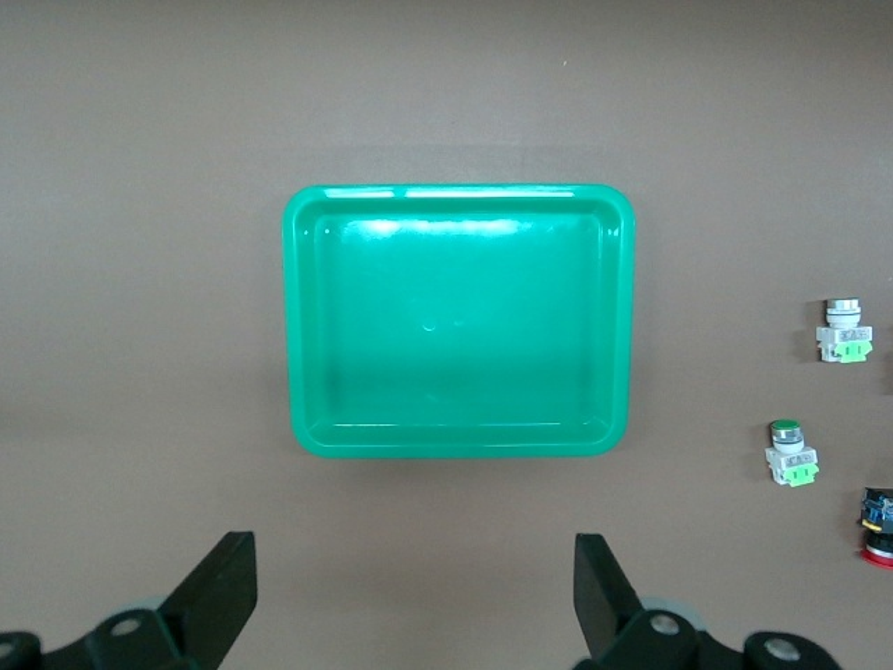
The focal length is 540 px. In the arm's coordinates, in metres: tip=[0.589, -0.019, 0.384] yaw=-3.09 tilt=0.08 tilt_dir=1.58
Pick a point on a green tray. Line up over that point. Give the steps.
Green tray: pixel (461, 314)
Going straight down, the gripper lands at: (442, 339)
Gap right in the picture ≈ 0.020 m
Gap up in the picture ≈ 0.025 m
Picture right, in the arm's axes = (cos(yaw), sin(yaw)) = (cos(-3.09), sin(-3.09)) = (-0.999, -0.052)
Picture up, in the arm's axes = (-sin(yaw), cos(yaw)) = (0.052, -0.999)
Move = gap right × picture right + gap up × picture up = 0.020 × (-0.999, -0.052) + 0.025 × (0.052, -0.999) = (-0.019, -0.026) m
Goal = tip + move = (0.589, -0.019) + (-0.019, -0.026) = (0.570, -0.045) m
Distance to move = √((-0.019)² + (-0.026)²) = 0.032 m
Lined up already (within 0.02 m)? 0.032 ≥ 0.02, so no
